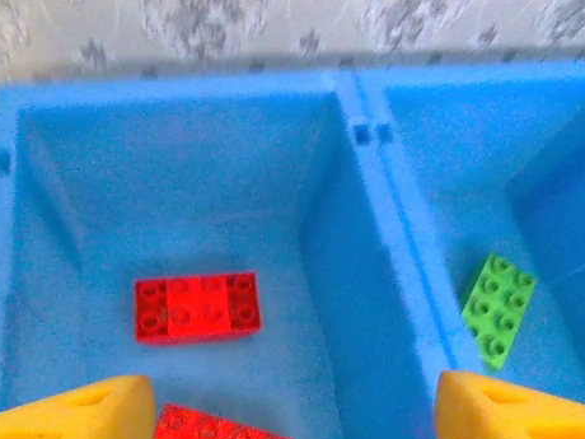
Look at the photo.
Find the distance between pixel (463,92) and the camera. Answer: 24.2 cm or so.
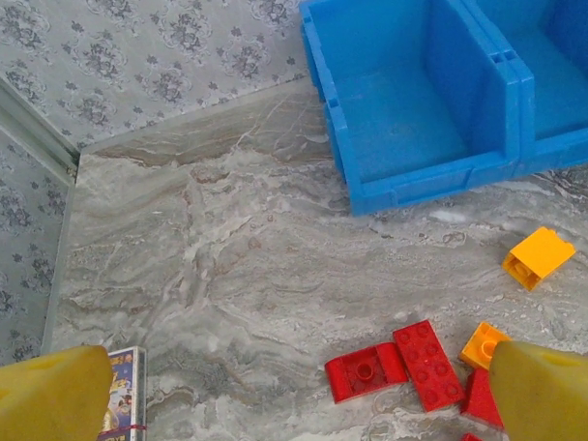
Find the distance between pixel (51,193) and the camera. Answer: 55.3 cm or so.
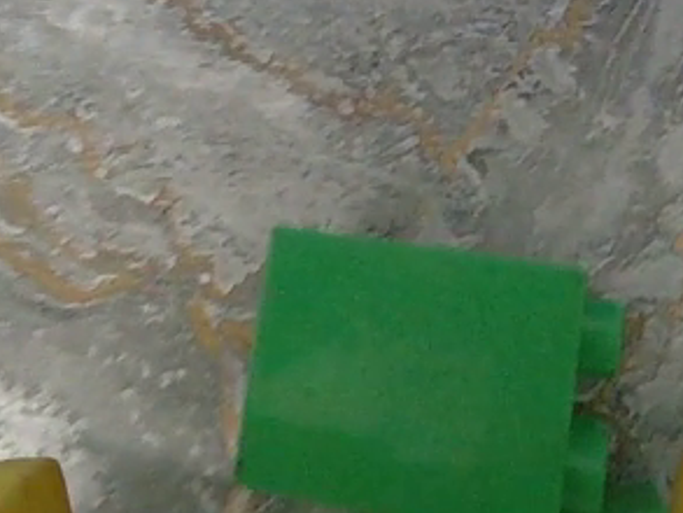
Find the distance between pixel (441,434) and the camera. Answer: 10.7 cm or so.
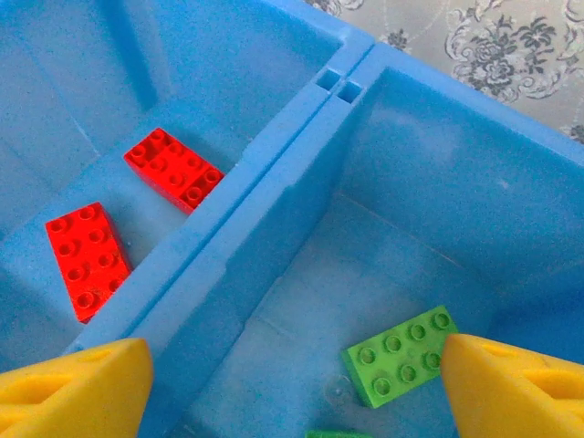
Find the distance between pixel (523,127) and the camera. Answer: 14.6 cm or so.
